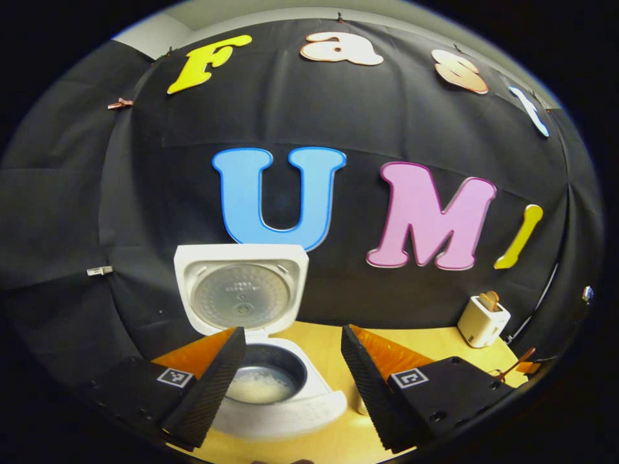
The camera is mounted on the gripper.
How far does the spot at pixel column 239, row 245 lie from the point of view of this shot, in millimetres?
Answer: 345 mm.
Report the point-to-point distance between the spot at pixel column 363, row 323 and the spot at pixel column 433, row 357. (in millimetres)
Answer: 311 mm.
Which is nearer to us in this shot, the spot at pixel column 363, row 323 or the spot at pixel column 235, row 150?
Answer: The spot at pixel column 235, row 150.
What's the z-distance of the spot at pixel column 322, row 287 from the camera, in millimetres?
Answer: 598 mm.
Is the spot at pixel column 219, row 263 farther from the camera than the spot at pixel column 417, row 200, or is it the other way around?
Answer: The spot at pixel column 417, row 200.
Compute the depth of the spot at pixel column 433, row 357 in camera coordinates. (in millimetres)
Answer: 477 mm.
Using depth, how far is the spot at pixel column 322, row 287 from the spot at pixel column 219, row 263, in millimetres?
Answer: 361 mm.
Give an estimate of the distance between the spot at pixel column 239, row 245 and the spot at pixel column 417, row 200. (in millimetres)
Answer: 423 mm.
